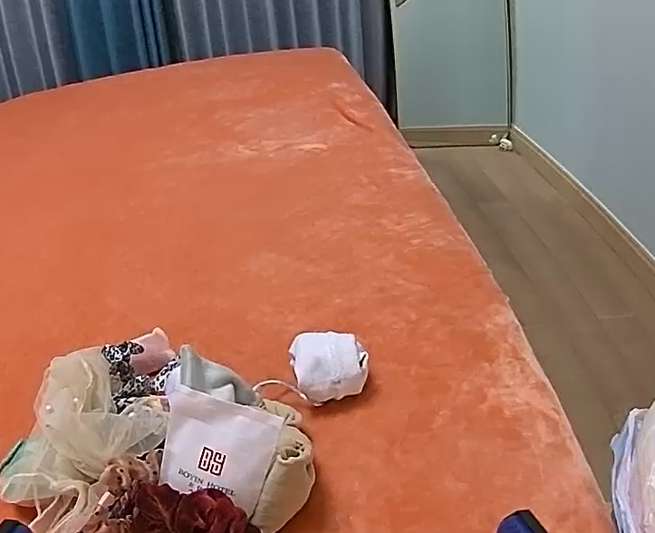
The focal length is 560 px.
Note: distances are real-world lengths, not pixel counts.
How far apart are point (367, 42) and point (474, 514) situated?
2005 mm

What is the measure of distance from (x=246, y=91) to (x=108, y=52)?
3.446ft

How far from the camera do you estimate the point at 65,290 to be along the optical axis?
1.954 feet

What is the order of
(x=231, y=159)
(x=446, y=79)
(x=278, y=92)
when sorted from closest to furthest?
(x=231, y=159) < (x=278, y=92) < (x=446, y=79)

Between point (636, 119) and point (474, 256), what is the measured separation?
1.13 metres

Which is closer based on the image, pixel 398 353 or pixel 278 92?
pixel 398 353

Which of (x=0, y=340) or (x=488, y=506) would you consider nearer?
(x=488, y=506)

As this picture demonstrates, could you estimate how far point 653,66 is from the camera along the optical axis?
1.26m

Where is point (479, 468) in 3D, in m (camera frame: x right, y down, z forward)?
(0.113, 0.141, 0.374)

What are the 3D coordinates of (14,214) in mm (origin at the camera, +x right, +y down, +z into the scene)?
(-494, -99, 794)

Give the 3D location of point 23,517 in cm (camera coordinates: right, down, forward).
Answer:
(-22.6, 18.2, 33.9)

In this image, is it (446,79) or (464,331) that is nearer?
(464,331)

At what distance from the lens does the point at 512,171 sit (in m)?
2.00

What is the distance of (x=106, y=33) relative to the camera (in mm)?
1883

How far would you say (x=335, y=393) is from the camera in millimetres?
425

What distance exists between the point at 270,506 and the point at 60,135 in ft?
3.48

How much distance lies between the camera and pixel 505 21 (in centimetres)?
206.8

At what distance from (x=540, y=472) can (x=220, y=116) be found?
3.000 ft

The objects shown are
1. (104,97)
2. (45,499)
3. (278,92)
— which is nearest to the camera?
(45,499)

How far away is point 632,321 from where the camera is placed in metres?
1.28

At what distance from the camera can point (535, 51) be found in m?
1.91

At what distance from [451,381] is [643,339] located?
1031mm

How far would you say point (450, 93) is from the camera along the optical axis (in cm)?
220.9
